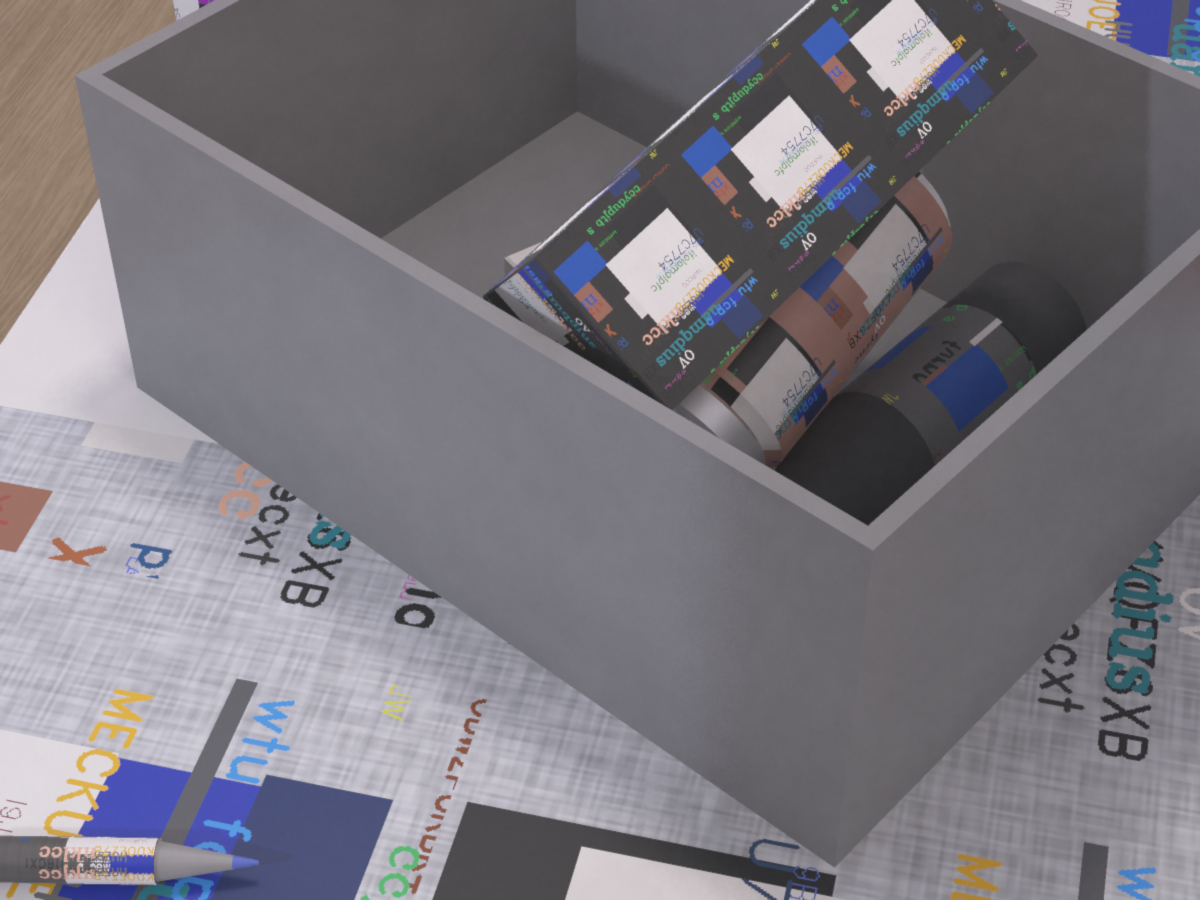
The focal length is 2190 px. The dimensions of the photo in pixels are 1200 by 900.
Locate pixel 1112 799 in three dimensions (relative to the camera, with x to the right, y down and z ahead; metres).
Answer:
(0.195, 0.133, 0.833)

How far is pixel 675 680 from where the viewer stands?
0.817 m

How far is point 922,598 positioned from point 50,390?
0.449m

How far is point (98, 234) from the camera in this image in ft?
3.560

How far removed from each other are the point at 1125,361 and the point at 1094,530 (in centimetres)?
9.2

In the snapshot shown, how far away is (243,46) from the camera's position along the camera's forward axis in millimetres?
941

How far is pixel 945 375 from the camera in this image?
91.5cm

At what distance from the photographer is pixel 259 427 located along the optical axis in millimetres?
940

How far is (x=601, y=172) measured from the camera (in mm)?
1116

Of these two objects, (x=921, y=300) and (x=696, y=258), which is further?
(x=921, y=300)

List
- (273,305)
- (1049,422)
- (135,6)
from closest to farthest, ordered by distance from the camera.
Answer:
(1049,422) < (273,305) < (135,6)

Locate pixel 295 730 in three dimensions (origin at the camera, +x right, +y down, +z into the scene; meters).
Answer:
(-0.119, 0.110, 0.858)

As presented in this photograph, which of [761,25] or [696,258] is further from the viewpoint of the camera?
[761,25]

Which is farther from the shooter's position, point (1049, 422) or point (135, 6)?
point (135, 6)

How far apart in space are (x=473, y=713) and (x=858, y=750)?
0.169m

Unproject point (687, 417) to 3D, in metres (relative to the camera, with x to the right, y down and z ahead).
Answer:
(0.034, -0.013, 0.850)

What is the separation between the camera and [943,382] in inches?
35.94

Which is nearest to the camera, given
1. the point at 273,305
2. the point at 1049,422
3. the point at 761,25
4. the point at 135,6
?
the point at 1049,422

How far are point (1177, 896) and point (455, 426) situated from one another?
318 mm

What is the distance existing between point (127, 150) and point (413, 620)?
0.734ft

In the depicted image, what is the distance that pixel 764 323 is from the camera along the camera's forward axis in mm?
858

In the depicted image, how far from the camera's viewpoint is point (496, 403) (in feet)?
2.623

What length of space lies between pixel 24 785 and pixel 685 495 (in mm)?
289
